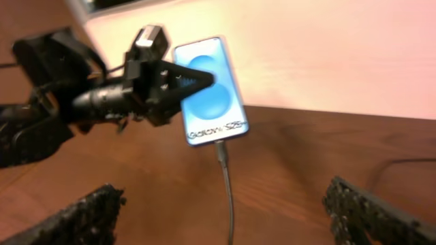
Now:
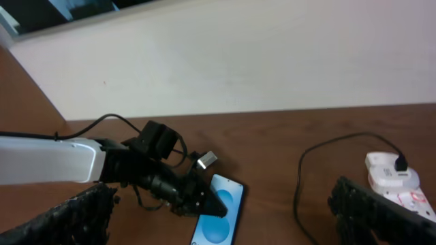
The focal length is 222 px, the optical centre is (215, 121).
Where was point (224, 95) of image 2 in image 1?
[285, 88]
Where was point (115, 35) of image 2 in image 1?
[179, 15]
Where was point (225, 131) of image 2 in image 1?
[281, 128]
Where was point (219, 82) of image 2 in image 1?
[282, 73]
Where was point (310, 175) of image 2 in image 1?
[384, 197]
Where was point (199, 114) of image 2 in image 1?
[254, 105]
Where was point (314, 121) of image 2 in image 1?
[394, 131]
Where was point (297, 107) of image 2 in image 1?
[372, 112]
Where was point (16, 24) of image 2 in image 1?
[91, 1]
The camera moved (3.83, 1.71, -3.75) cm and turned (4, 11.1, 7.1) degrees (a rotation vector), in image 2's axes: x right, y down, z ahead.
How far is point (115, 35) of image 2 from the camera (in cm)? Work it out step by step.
In image 1: (179, 15)
Lens distortion: small
Corrected for the turn = (179, 15) rotated by (-4, -11.1, -7.1) degrees = (122, 36)
Disparity in x = 122 - 115 = 7 px, too small to triangulate
Estimated depth: about 68.6 cm
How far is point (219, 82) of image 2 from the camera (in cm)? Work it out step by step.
In image 1: (282, 73)
Lens distortion: small
Corrected for the turn = (282, 73) rotated by (-4, -11.1, -7.1) degrees = (232, 86)
Disparity in x = 232 - 219 = 13 px
Pixels from centre = 232 - 215 = 17 px
Depth = (focal length * move right - pixels from centre * move ahead) / disparity = (222 * 3.83 - 17 * (-3.75)) / 13 = (850.26 - (-63.75)) / 13 = 914.01 / 13 = 70.3 cm
